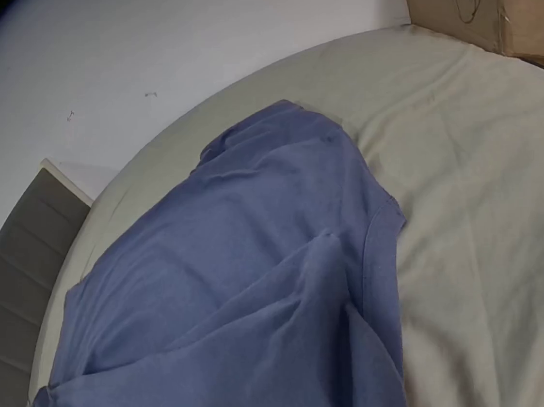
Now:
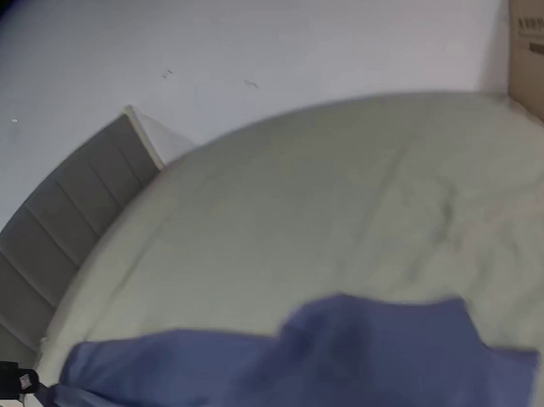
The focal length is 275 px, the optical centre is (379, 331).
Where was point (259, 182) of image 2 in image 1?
[165, 177]
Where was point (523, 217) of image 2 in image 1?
[416, 113]
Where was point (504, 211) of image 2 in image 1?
[394, 113]
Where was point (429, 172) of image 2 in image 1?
[315, 106]
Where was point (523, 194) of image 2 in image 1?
[417, 94]
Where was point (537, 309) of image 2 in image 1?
[438, 194]
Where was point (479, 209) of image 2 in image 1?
[365, 120]
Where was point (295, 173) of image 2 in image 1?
[194, 156]
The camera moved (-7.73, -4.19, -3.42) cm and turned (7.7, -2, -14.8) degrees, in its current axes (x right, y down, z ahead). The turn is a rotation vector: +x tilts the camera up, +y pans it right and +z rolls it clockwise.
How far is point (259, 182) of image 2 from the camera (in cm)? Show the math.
Match in image 1: (165, 177)
Lens distortion: too large to triangulate
Estimated depth ≈ 45.2 cm
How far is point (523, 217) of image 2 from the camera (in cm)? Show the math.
Match in image 1: (416, 113)
Lens distortion: too large to triangulate
Estimated depth ≈ 29.9 cm
